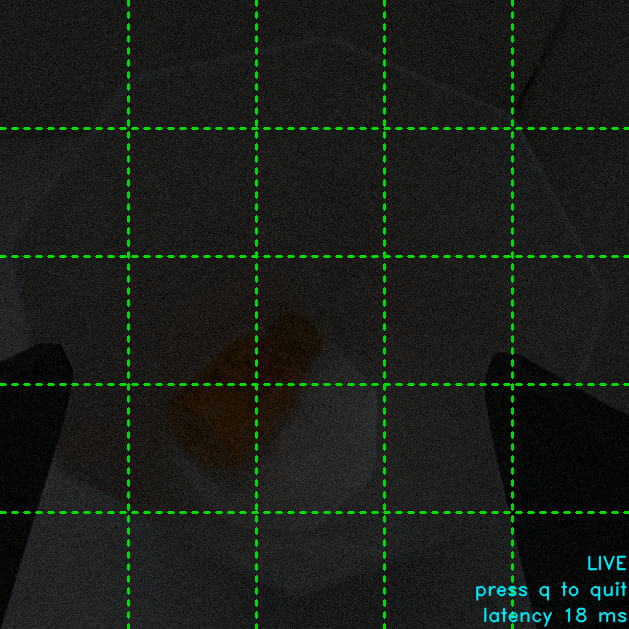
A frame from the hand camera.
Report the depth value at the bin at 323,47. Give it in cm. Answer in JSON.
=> {"result_cm": 30.4}
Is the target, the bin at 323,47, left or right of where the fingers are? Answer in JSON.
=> {"result": "right"}
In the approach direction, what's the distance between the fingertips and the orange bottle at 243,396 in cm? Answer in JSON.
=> {"result_cm": 14.6}
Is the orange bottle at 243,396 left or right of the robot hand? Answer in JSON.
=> {"result": "left"}
